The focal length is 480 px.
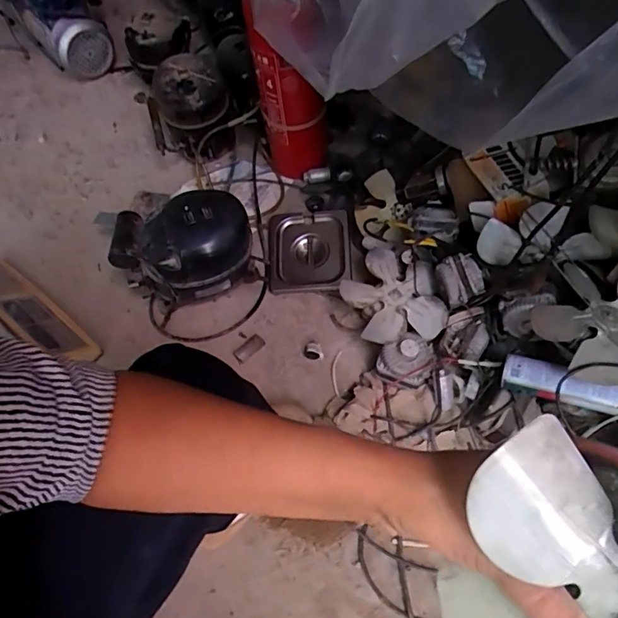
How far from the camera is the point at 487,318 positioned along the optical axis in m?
0.760

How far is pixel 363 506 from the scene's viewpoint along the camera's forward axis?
263 millimetres

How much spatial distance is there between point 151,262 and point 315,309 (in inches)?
11.66

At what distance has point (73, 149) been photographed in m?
1.047

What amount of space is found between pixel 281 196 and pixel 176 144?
0.235 meters

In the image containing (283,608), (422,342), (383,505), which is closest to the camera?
(383,505)

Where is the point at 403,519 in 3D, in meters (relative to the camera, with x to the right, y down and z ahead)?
(0.049, 0.109, 0.251)

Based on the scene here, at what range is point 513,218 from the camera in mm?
751

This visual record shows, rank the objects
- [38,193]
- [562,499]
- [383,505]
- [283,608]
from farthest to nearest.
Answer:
1. [38,193]
2. [283,608]
3. [383,505]
4. [562,499]

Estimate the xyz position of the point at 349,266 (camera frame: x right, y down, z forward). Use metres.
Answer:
(0.076, -0.079, 0.894)

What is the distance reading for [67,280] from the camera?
0.932 metres

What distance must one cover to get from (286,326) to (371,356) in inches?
6.38

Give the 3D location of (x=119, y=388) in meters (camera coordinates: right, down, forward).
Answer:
(-0.116, 0.049, 0.294)

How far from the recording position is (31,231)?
974 mm

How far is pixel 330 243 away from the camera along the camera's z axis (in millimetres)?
922

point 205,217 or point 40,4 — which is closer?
point 205,217

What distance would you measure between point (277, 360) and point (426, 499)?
60.3cm

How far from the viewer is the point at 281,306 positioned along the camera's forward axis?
882mm

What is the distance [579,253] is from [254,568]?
2.135 ft

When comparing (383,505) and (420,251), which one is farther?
(420,251)

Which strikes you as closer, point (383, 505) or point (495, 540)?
point (495, 540)

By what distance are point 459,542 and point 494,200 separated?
62.4cm

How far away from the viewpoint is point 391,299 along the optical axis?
0.794 meters
